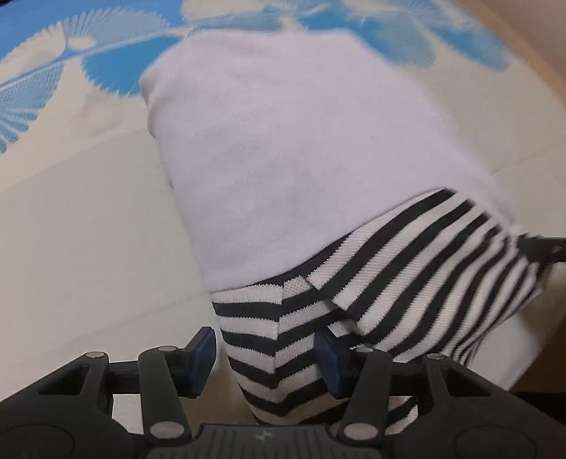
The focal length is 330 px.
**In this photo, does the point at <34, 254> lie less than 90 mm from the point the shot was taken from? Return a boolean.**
false

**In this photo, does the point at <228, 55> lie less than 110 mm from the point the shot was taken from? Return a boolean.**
false

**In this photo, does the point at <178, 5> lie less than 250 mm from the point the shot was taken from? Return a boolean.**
false

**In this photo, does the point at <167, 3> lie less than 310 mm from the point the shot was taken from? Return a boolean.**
false

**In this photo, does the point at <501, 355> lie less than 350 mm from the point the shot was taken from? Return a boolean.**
true

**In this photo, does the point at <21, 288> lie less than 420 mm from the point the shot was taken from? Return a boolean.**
true

